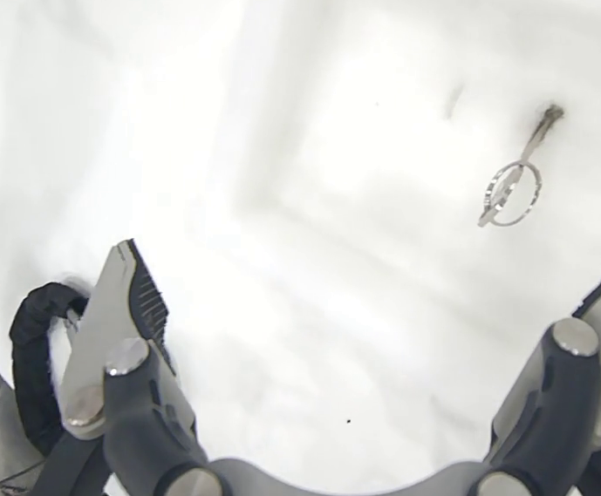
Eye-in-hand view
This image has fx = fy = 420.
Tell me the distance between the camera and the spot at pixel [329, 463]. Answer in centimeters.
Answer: 28.3 cm
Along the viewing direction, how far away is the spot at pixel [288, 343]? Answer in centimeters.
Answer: 27.4 cm
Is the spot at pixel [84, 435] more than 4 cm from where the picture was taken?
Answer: yes
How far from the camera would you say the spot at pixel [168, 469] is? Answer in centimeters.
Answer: 7.3 cm
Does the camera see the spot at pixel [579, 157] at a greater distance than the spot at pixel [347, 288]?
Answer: no
